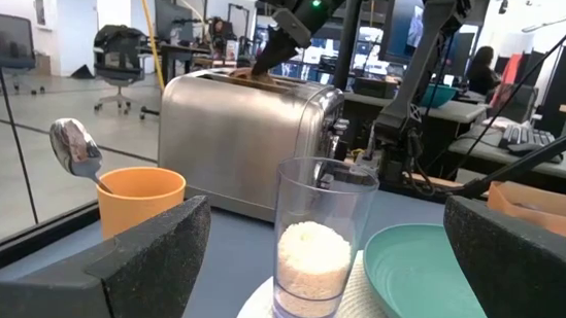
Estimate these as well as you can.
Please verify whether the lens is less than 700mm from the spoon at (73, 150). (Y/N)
Y.
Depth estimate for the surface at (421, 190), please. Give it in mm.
699
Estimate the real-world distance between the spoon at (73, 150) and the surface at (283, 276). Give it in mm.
212
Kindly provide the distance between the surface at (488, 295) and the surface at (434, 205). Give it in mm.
643
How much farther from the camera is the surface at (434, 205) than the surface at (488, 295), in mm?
586
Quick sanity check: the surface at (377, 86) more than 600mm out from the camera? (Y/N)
Y.
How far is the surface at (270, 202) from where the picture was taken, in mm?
472
